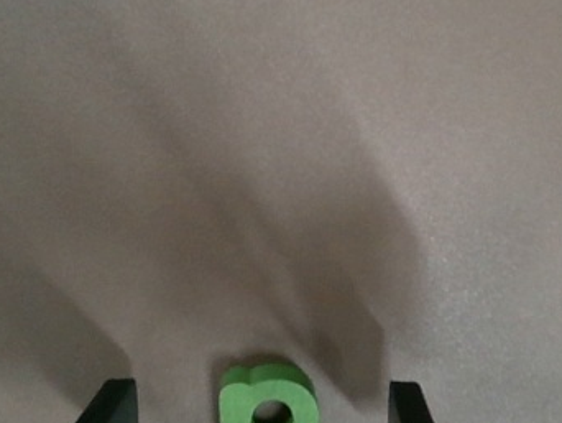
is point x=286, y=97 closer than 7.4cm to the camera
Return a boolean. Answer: false
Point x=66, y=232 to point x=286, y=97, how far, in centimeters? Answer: roughly 6.0cm
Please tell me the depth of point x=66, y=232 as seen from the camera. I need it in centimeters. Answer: roughly 15.0cm
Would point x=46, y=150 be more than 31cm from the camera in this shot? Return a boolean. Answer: false
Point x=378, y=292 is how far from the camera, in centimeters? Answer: roughly 15.8cm
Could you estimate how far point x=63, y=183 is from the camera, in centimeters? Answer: roughly 14.7cm
